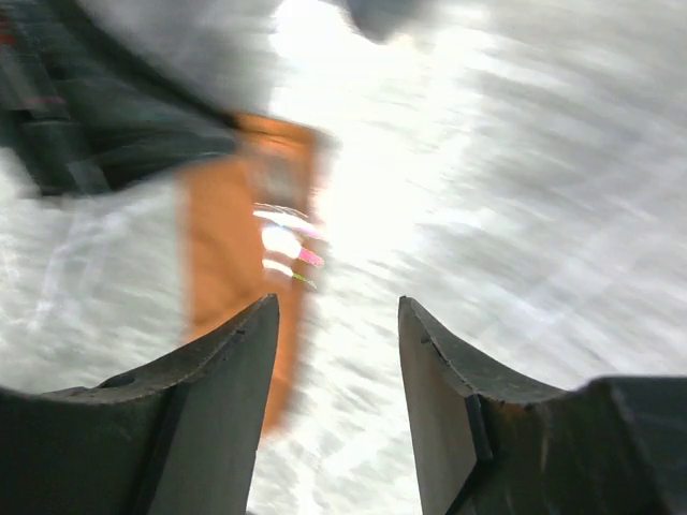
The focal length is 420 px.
Query: From where the camera is, is pixel (369, 207) the more distant one compared to pixel (175, 433)?
Result: Yes.
Query: Pixel (32, 418) and pixel (57, 140): which one is nearer to the camera? Use a full sentence.
Result: Of pixel (32, 418) and pixel (57, 140), nearest the camera position is pixel (32, 418).
Query: Determine the additional camera distance of pixel (415, 195) over pixel (110, 84). In inches, please. Use a full sentence.
Result: Relative to pixel (110, 84), pixel (415, 195) is further back by 2.7 inches.
Query: What's the distance from my viewpoint to pixel (209, 230)? In inches, please. Use a full sentence.
Result: Pixel (209, 230) sits 10.7 inches from the camera.
Query: How far apart are pixel (110, 84) and pixel (32, 418) in real space, point to point? In inches, please. Tell me briefly.
Result: Straight-line distance, pixel (110, 84) to pixel (32, 418): 7.1 inches.
